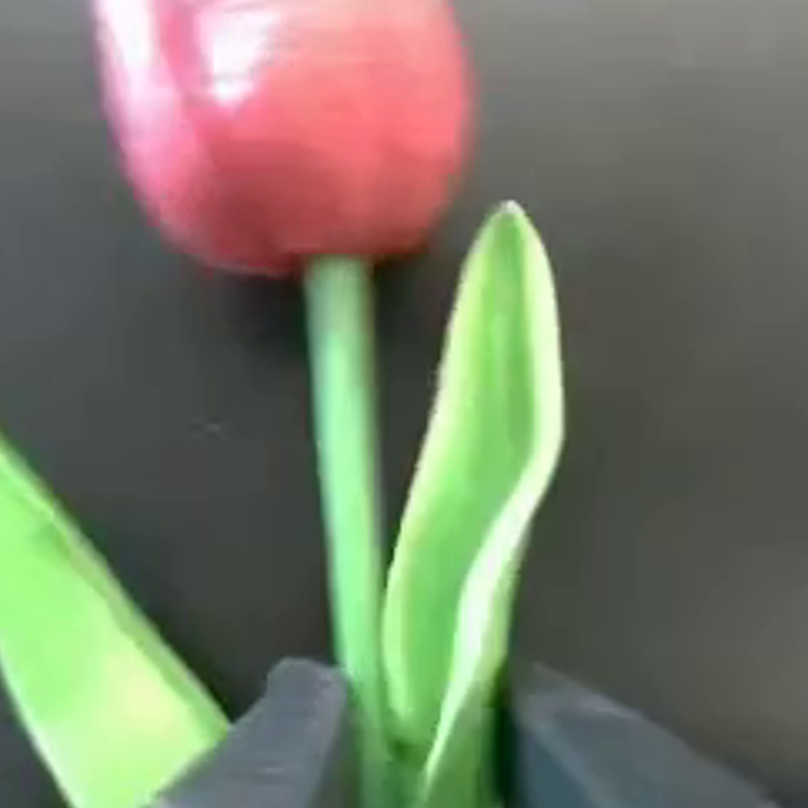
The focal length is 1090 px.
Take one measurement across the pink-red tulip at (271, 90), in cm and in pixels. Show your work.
Real size ≈ 3.5 cm
Endpoints: (105, 90), (472, 90)
Apparent size = 472 − 105 = 367 px
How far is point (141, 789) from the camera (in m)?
0.097
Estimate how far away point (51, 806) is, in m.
0.105
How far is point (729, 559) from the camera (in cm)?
10.4
